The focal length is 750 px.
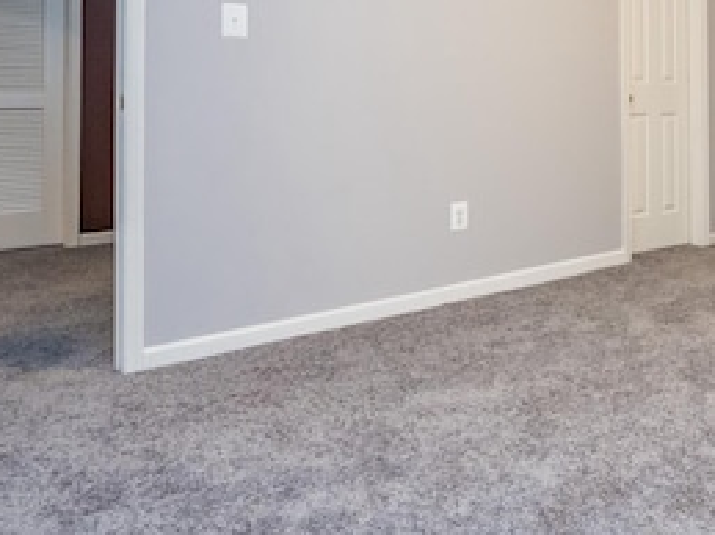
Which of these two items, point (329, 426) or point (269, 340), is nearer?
point (329, 426)

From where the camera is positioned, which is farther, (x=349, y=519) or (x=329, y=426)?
(x=329, y=426)

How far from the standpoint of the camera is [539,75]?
3467 millimetres

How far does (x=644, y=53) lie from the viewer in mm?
3905

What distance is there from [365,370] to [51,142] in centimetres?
349

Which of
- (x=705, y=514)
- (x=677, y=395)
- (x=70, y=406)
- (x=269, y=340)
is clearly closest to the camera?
(x=705, y=514)

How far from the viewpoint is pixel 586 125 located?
3637 millimetres

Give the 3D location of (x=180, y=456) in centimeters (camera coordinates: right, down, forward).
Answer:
(-40, 45, 211)

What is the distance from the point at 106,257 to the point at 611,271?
2.91 m

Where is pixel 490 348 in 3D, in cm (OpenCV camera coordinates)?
(48, 28, 270)

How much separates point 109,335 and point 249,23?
1.31m

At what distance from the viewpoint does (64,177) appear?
17.6 ft

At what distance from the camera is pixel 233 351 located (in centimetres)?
291

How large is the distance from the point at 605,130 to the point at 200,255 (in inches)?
81.7

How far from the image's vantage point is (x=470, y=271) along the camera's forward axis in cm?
342

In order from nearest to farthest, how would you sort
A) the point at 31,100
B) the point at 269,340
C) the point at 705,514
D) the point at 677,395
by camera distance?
the point at 705,514 < the point at 677,395 < the point at 269,340 < the point at 31,100

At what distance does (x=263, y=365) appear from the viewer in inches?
108

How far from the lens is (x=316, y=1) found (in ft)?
9.55

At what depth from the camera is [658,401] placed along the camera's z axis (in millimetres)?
2110

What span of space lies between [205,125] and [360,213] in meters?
0.68

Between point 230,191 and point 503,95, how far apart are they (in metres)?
1.31

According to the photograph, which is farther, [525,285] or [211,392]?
[525,285]

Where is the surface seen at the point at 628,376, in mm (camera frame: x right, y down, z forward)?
(854, 350, 2322)
